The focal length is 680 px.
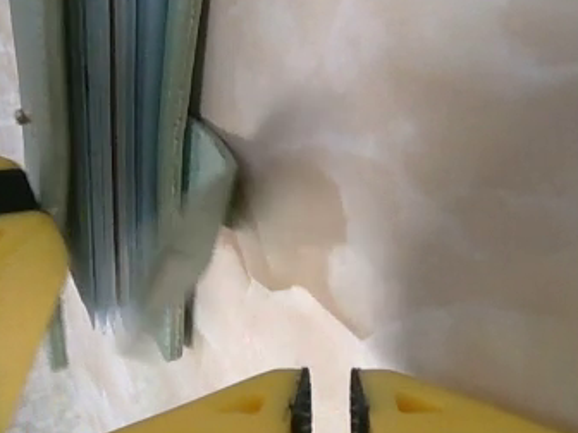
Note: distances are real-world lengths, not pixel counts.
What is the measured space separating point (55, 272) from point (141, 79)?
4.1 cm

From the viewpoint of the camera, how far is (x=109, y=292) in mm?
159

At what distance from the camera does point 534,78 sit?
0.07 m

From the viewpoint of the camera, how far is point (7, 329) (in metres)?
0.12

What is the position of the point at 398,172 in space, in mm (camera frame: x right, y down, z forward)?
(15, -6, 90)

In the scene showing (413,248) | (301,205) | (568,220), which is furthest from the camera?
(301,205)

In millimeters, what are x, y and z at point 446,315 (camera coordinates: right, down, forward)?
(20, 13, 88)

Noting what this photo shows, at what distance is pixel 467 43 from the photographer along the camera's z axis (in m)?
0.07

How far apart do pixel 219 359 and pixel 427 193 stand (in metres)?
0.08

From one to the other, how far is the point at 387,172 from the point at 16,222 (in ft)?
0.24

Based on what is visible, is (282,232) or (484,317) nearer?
(484,317)

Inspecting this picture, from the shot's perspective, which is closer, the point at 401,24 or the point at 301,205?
the point at 401,24

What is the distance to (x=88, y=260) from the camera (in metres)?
0.16

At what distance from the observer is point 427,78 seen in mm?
81

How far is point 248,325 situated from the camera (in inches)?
5.46

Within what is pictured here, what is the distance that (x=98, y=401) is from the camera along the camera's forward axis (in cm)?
25.9

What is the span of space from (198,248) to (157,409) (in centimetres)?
7.7

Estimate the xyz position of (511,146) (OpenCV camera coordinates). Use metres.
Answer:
(0.025, -0.008, 0.073)

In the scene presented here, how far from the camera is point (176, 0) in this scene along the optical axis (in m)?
0.12

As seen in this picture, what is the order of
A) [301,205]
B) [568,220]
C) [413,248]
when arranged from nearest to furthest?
[568,220], [413,248], [301,205]

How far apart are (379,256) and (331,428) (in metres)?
0.04

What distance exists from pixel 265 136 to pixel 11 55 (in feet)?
0.65

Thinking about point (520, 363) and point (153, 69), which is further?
point (153, 69)
